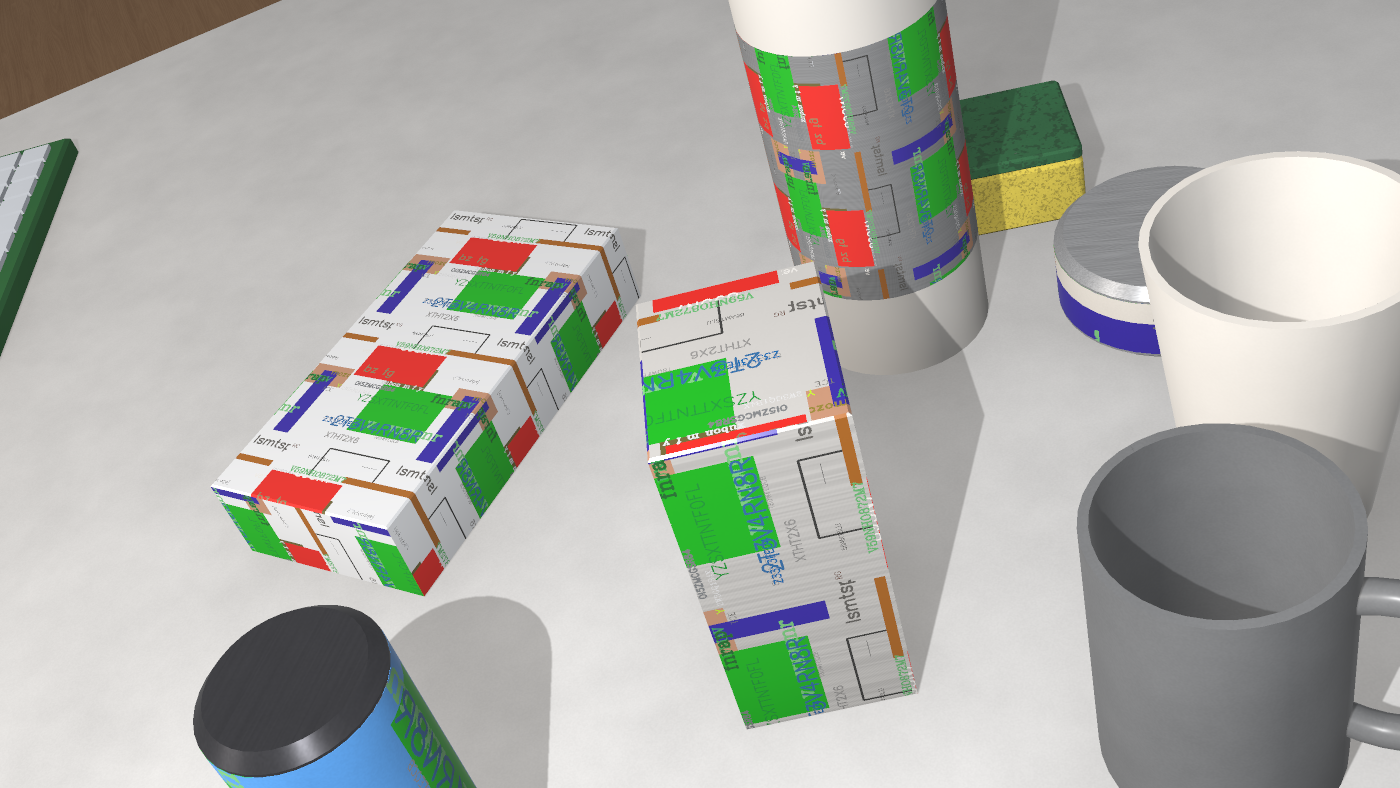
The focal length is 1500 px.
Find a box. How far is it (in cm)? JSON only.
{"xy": [771, 495], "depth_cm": 42.9}
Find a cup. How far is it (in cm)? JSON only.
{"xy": [1283, 269], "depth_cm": 50.0}
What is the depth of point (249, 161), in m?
0.876
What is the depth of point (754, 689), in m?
0.486
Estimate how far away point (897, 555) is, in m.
0.541
